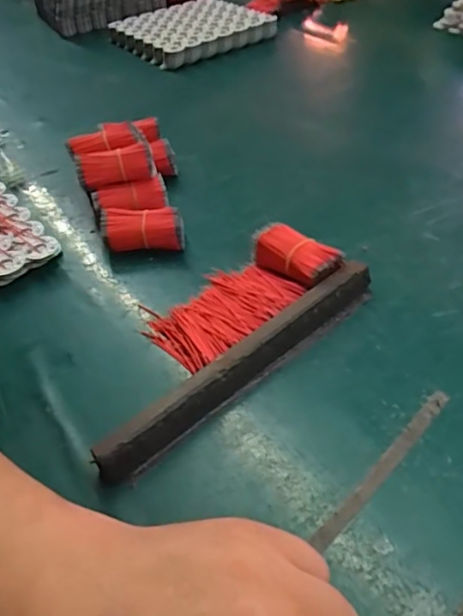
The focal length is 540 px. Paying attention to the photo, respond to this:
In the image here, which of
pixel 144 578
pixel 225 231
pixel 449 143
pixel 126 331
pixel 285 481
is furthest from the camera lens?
pixel 449 143

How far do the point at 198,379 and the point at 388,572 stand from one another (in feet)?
0.488

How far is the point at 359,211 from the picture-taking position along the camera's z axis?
20.23 inches

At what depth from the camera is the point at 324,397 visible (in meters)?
0.351

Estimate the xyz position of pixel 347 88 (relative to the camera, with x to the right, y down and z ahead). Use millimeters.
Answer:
(170, -320, 775)

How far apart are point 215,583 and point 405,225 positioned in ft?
1.228

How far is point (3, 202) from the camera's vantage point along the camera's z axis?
526 millimetres

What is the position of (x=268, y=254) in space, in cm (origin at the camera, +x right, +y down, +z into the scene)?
(3.0, -4.3, 43.7)

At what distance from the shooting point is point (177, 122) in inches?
26.39

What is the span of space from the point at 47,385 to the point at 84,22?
34.98 inches

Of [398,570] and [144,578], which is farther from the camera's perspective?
[398,570]

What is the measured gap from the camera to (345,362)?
36.9cm

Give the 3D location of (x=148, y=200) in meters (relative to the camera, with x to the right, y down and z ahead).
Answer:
(-0.079, -0.103, 0.513)

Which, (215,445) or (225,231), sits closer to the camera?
(215,445)

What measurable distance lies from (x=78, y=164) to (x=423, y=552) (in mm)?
419

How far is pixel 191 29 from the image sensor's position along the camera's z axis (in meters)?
0.892

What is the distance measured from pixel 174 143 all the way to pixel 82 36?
0.547 m

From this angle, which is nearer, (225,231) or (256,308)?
(256,308)

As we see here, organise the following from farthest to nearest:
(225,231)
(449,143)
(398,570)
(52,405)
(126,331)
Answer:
(449,143)
(225,231)
(126,331)
(52,405)
(398,570)

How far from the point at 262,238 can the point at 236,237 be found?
0.057 m

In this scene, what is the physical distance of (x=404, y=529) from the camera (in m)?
0.286

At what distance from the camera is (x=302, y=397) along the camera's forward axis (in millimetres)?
354

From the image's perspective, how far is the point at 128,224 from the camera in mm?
472
